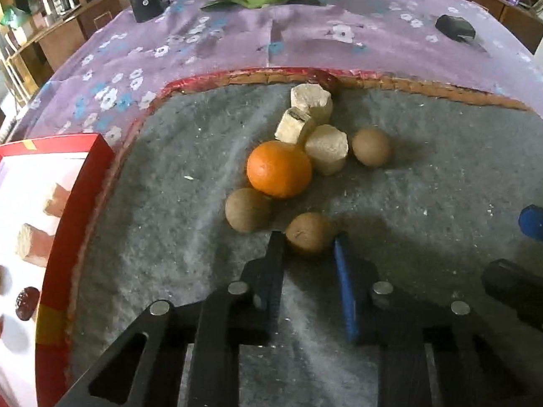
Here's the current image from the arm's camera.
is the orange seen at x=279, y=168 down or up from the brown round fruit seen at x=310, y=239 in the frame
up
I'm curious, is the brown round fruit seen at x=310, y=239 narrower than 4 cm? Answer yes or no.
yes
